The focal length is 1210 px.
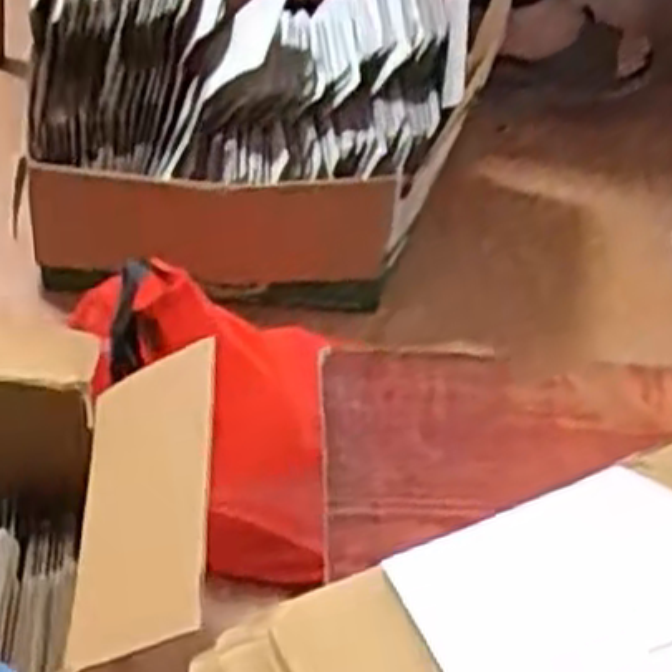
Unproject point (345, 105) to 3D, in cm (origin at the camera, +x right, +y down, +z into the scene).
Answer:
(0.9, -24.3, 130.0)

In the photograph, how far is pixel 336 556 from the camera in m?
0.580

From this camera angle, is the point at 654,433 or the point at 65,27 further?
the point at 65,27

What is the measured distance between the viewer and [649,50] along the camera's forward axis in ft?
5.190

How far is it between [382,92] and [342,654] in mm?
893

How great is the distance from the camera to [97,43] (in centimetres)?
131.9

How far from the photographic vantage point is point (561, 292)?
5.033ft

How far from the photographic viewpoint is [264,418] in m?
1.063

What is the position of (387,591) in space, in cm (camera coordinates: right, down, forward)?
(2.3, 11.4, 54.3)

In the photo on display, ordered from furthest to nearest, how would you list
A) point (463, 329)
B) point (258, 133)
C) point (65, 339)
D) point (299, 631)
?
point (463, 329), point (258, 133), point (65, 339), point (299, 631)

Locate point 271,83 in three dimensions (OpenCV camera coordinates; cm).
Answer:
(-6.8, -26.1, 126.9)

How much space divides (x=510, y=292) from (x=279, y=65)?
1.403 feet

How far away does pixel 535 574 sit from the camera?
0.559 metres

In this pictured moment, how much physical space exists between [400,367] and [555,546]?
0.467 feet

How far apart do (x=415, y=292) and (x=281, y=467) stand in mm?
470

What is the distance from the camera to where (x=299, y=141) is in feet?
4.259

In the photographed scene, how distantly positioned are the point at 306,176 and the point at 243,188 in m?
0.080

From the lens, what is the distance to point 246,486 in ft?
3.525

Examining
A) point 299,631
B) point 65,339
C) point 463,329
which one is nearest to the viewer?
point 299,631

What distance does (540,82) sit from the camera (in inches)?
60.27

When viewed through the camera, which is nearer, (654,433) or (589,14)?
(654,433)

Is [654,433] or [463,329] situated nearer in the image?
[654,433]

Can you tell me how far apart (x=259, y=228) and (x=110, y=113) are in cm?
20.9
